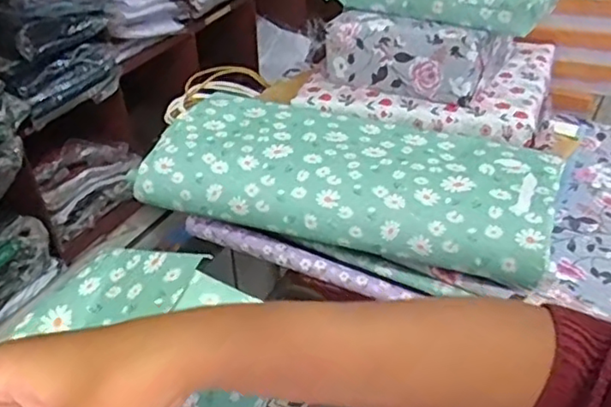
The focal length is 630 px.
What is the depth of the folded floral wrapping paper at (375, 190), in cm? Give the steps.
Opposite edges: (143, 157), (552, 231)
Physical size ≈ 34.9 cm
Apparent size = √((552 − 143)² + (231 − 157)²) = 416 px
Depth = focal length × physical size ÷ apparent size = 630 × 34.9 ÷ 416 = 52.9 cm
